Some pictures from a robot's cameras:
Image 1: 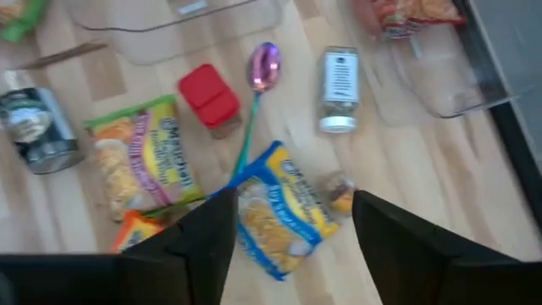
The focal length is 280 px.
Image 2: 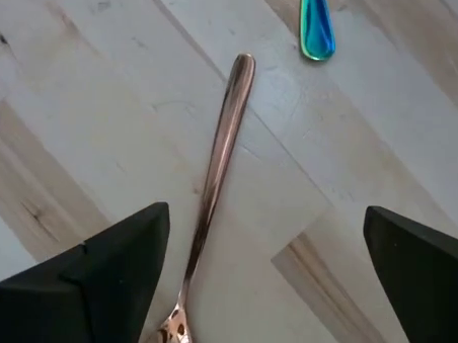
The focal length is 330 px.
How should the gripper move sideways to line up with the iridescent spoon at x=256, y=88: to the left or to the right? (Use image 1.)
left
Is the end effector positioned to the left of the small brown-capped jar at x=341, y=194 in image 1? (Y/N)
Y
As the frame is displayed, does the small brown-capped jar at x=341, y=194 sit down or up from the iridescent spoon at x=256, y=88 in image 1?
down
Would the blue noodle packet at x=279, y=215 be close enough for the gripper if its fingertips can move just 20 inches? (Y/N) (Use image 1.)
Y
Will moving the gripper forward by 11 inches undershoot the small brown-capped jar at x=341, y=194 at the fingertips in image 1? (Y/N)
N
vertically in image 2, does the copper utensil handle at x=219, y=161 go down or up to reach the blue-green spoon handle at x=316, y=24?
up
